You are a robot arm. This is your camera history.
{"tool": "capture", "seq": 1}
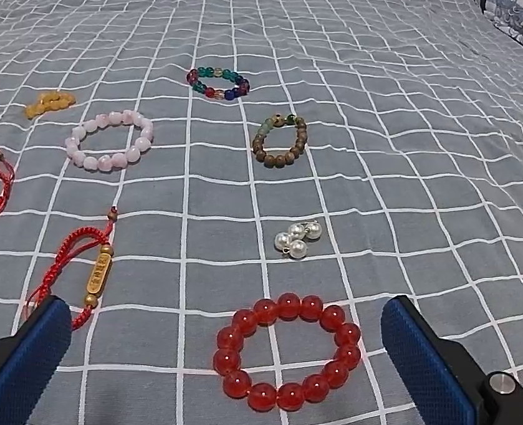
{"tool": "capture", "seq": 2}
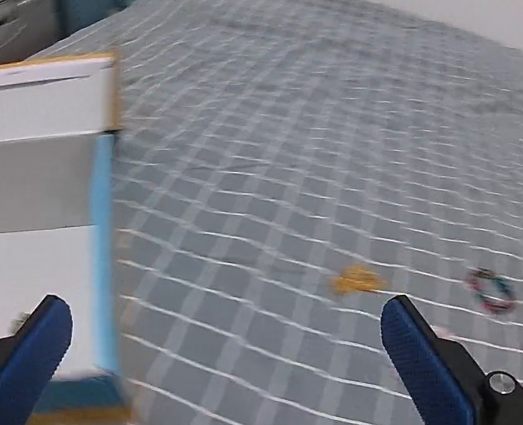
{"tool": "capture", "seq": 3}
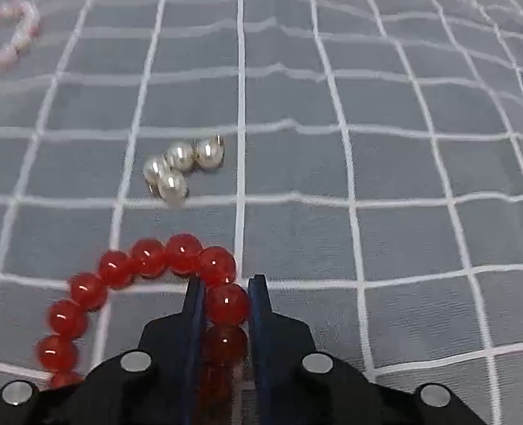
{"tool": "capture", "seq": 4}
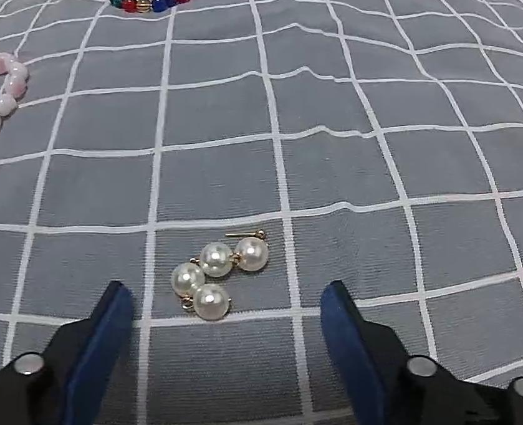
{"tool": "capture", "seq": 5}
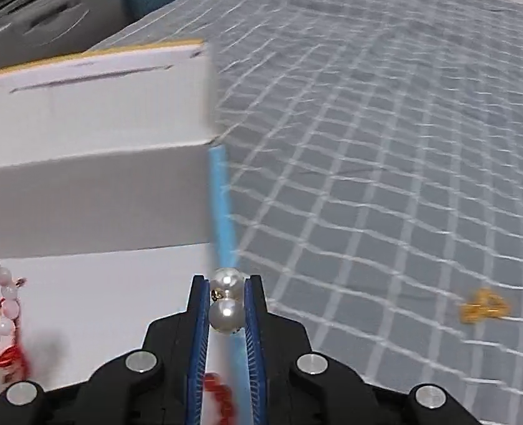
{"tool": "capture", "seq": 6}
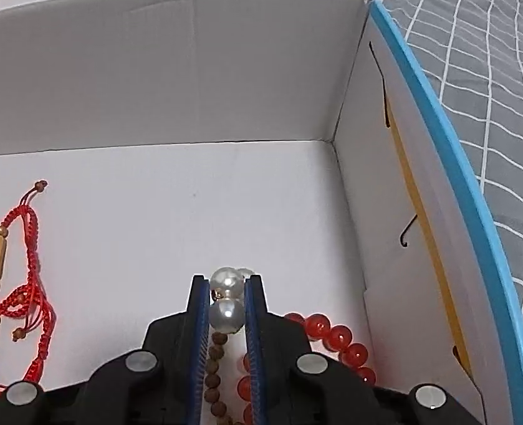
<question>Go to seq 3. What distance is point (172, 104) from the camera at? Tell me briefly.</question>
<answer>The range from the camera to point (172, 104) is 175 mm.</answer>
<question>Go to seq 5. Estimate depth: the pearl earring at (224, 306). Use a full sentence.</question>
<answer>From the lens, the pearl earring at (224, 306) is about 121 mm away.</answer>
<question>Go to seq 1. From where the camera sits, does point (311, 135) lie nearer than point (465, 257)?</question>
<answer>no</answer>
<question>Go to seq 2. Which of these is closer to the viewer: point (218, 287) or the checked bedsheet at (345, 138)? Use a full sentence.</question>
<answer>Measured from the camera, the closer of point (218, 287) and the checked bedsheet at (345, 138) is point (218, 287).</answer>
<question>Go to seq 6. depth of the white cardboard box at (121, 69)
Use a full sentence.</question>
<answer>In camera coordinates, the white cardboard box at (121, 69) has a depth of 201 mm.</answer>
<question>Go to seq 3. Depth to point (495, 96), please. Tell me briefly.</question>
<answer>The camera is separated from point (495, 96) by 194 mm.</answer>
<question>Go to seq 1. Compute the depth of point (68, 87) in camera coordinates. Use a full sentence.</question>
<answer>Seen from the camera, point (68, 87) lies at a depth of 361 mm.</answer>
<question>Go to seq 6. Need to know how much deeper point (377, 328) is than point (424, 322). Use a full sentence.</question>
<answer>Point (377, 328) is farther from the camera than point (424, 322) by 50 mm.</answer>
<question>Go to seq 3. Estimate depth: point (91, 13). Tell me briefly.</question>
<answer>The z-distance from the camera to point (91, 13) is 202 mm.</answer>
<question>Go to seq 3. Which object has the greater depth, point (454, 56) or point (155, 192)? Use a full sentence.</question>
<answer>Of point (454, 56) and point (155, 192), the more distant from the viewpoint is point (454, 56).</answer>
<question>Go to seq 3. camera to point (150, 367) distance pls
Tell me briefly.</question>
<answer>The depth of point (150, 367) is 74 mm.</answer>
